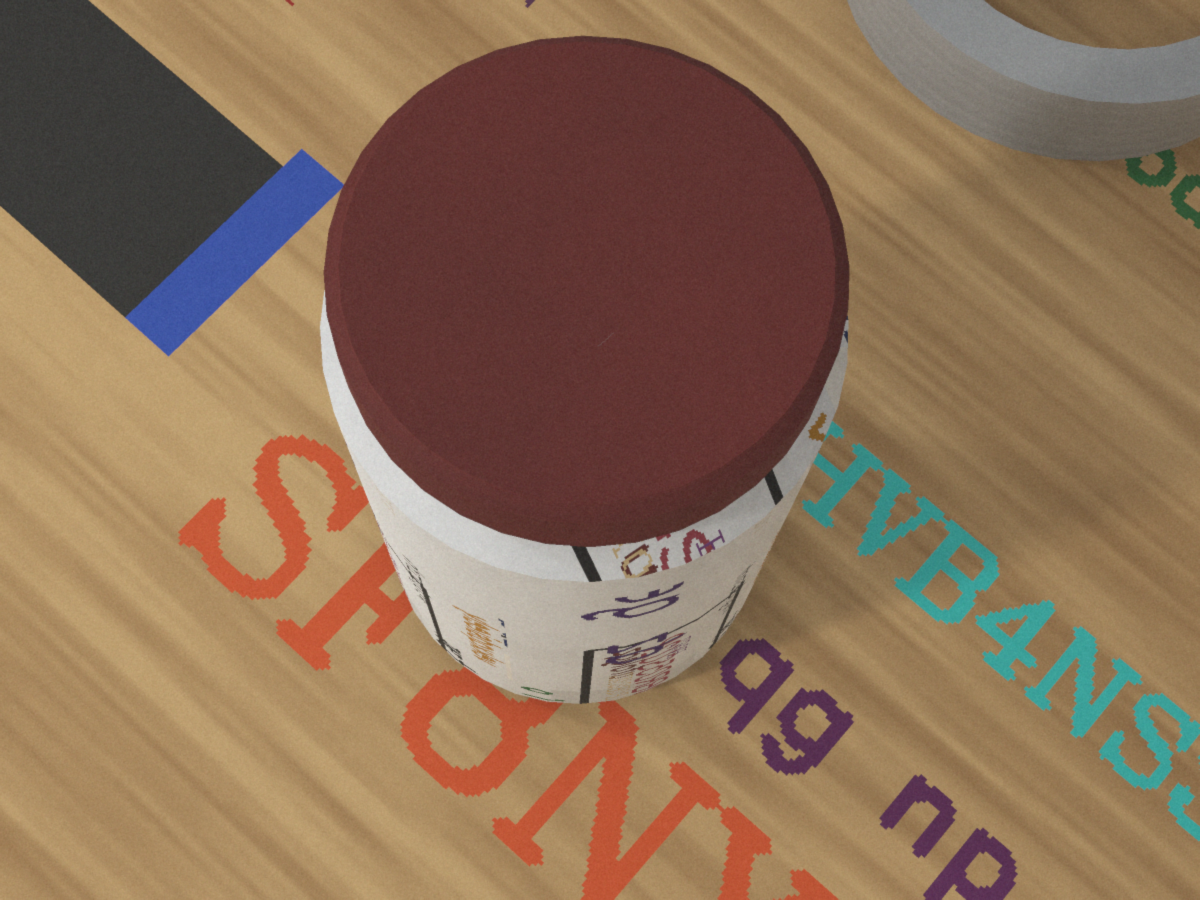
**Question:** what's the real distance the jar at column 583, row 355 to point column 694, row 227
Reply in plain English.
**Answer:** Just about 2 cm.

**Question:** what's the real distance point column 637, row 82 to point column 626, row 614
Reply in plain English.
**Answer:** Just about 7 cm.

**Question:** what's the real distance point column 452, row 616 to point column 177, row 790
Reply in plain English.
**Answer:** Just about 8 cm.

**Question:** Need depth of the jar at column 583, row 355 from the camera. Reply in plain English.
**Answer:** The camera is 20 cm from the jar at column 583, row 355.

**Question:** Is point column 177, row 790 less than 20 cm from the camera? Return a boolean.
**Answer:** False

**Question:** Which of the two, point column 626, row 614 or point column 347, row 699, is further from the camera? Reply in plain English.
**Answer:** Point column 347, row 699 is more distant.

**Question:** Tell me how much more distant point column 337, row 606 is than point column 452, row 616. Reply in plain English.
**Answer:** Point column 337, row 606 is farther by 5 cm.

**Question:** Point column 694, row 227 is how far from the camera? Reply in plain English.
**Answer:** Maybe 21 cm.

